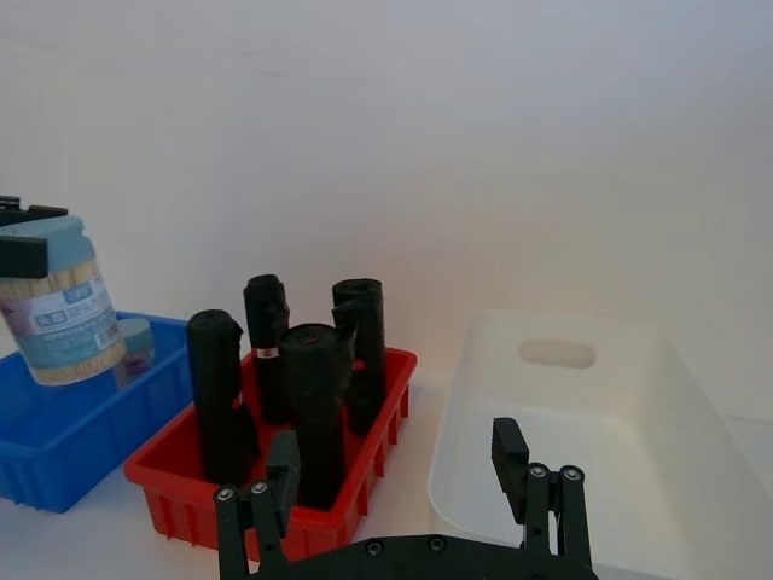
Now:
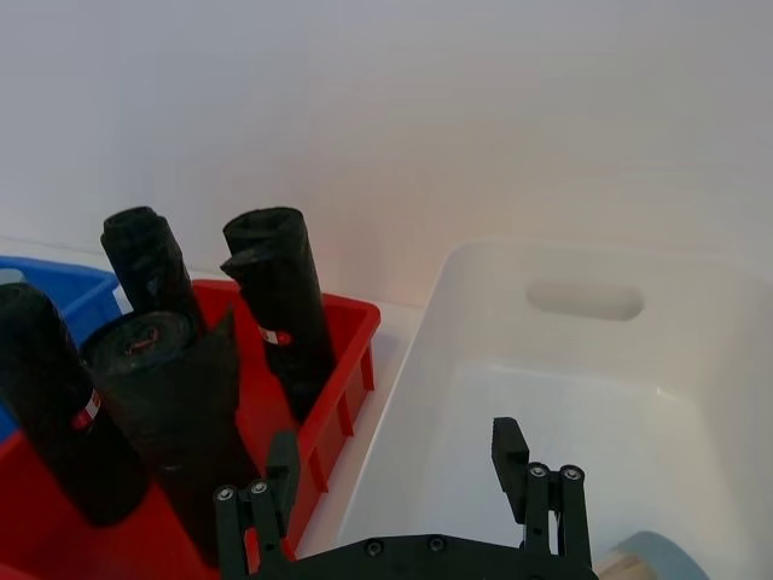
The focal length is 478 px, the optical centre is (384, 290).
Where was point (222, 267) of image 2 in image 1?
[331, 312]
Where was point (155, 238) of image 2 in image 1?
[278, 296]
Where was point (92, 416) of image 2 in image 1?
[240, 403]
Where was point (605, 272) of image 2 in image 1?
[571, 335]
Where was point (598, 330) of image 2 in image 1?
[568, 377]
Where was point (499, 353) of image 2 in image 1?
[499, 395]
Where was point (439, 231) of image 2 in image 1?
[454, 309]
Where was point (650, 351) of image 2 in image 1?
[604, 392]
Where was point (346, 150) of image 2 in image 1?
[392, 249]
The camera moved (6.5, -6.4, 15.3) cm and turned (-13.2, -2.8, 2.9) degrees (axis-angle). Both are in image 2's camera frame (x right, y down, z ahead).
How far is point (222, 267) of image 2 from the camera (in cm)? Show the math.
Match in image 1: (331, 312)
Lens distortion: small
With the camera's turn undone = (331, 312) rotated by (13.2, 2.8, -2.9) degrees = (352, 203)
Shift in x = 352 − 222 = 130 px
Pixels from centre = 352 − 384 = -32 px
Depth = (focal length × move right − pixels from centre × move ahead) ÷ shift = (478 × 6.5 − (-32) × 15.3) ÷ 130 = (3107 − (-489.6)) ÷ 130 = 3596.6 ÷ 130 = 27.7 cm
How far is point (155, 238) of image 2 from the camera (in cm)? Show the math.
Match in image 1: (278, 296)
Lens distortion: small
With the camera's turn undone = (278, 296) rotated by (13.2, 2.8, -2.9) degrees = (298, 190)
Shift in x = 298 − 155 = 143 px
Pixels from centre = 298 − 384 = -86 px
Depth = (focal length × move right − pixels from centre × move ahead) ÷ shift = (478 × 6.5 − (-86) × 15.3) ÷ 143 = (3107 − (-1315.8)) ÷ 143 = 4422.8 ÷ 143 = 30.9 cm
